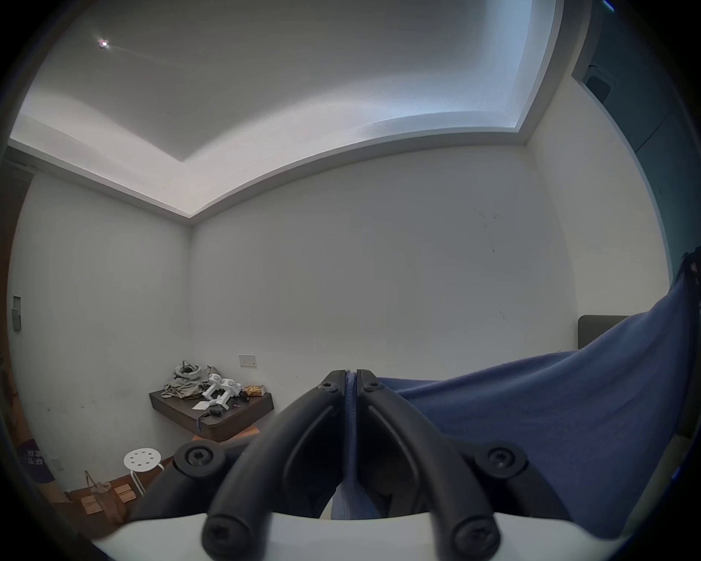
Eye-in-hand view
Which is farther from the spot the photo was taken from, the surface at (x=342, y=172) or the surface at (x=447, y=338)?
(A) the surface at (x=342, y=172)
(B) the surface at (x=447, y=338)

A

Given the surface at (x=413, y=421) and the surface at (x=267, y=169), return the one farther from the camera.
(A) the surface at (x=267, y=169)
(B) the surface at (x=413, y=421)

A

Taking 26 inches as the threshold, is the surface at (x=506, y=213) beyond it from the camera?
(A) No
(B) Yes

B

